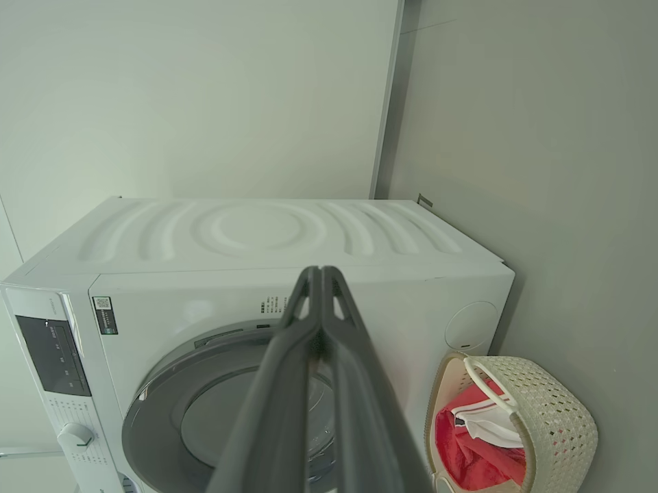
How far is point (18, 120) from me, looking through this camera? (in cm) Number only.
80.9
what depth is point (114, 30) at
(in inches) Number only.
31.7
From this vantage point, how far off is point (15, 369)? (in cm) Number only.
100.6
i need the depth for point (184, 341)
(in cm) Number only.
50.4
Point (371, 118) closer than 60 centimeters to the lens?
no
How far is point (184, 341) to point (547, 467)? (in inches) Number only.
20.8
